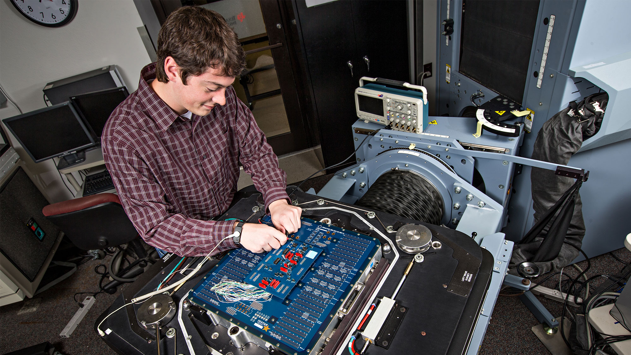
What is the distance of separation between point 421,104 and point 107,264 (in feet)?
9.43

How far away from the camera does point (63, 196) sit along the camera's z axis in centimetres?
341

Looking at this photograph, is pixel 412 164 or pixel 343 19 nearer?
pixel 412 164

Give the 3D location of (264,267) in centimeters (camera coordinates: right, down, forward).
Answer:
(-16, 29, 115)

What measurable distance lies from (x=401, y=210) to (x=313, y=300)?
73cm

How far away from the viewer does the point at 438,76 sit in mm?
2619

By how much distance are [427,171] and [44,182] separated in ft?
11.1

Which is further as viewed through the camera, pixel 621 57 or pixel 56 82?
pixel 56 82

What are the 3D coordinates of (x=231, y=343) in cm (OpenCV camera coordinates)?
(-24, 48, 103)

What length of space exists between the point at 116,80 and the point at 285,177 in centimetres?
216

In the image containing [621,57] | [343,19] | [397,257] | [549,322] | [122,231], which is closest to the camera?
[397,257]

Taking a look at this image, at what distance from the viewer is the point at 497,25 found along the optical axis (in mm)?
1966

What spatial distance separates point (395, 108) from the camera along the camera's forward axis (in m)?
2.00

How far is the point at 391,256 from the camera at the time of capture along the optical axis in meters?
1.17

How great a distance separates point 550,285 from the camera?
226cm

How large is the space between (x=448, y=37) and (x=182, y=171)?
193 cm

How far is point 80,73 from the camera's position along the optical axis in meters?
3.00

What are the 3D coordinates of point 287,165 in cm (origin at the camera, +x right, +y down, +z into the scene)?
(-30, -13, 388)

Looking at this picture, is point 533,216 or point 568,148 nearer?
point 568,148

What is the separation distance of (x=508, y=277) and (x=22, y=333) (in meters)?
3.32

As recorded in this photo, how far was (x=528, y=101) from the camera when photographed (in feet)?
6.17

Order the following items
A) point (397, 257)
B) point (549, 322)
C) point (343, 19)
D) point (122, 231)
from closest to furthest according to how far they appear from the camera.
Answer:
point (397, 257) → point (549, 322) → point (122, 231) → point (343, 19)

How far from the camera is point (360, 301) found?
105 centimetres
